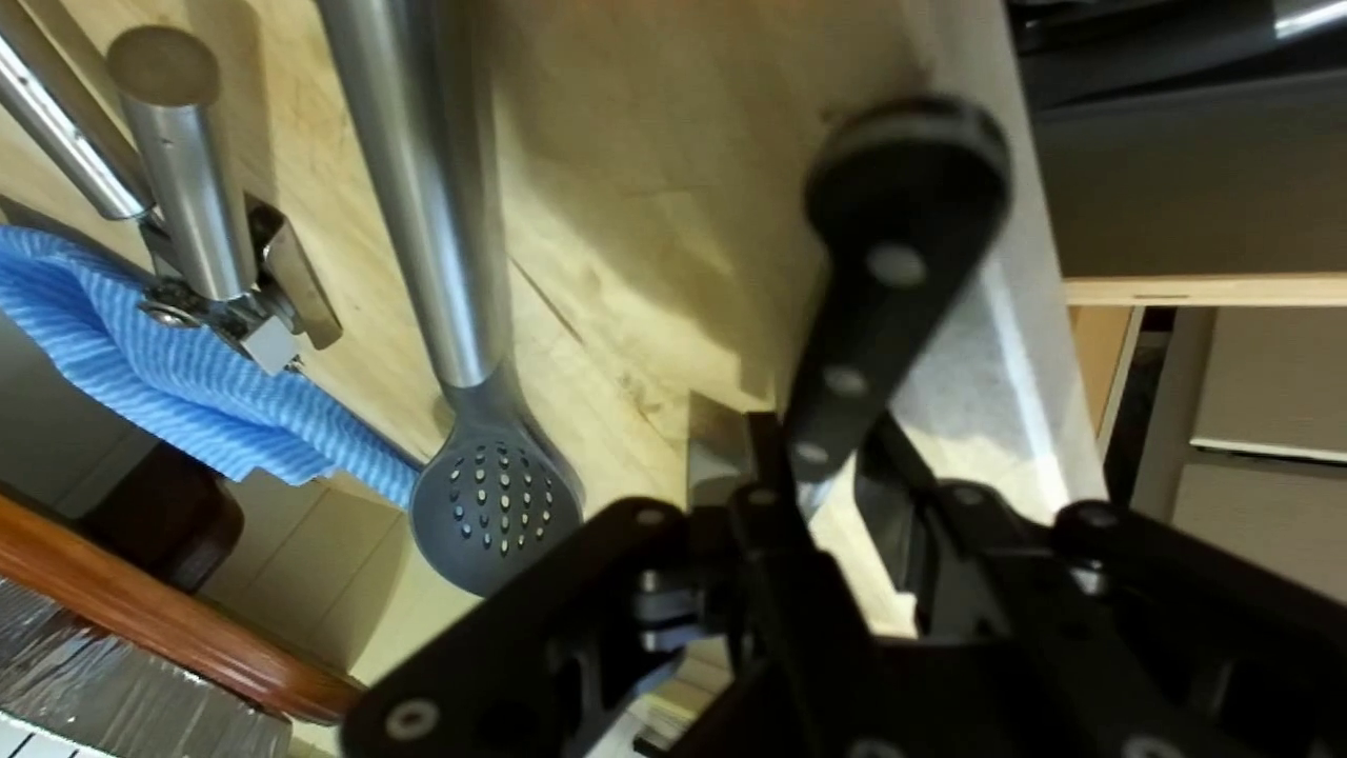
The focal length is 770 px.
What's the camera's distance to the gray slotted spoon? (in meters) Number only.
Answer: 0.308
